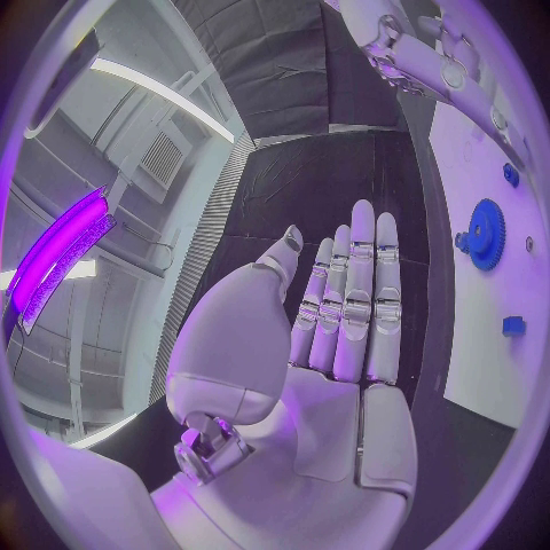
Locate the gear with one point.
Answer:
(486,232)

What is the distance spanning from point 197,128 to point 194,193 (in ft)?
3.62

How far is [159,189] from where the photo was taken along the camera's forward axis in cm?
155.7

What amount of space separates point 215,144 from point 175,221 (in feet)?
3.60

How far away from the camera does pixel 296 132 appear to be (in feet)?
3.70

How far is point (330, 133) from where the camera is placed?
0.95 m

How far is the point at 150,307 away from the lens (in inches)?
58.91

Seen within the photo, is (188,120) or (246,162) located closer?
(246,162)

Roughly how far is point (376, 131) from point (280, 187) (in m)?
0.77

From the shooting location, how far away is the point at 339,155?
2.816 ft

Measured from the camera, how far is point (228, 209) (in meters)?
1.37

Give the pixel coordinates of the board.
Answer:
(482, 332)

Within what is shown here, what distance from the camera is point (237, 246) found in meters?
1.13

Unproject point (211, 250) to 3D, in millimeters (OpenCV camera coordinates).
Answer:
(-600, -196, 1328)

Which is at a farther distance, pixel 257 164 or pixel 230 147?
pixel 230 147

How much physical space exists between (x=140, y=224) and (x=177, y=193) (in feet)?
2.05

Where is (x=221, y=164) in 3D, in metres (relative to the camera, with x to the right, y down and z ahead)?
(-0.707, -1.147, 1.705)

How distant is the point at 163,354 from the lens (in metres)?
1.27

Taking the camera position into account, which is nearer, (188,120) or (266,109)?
(266,109)
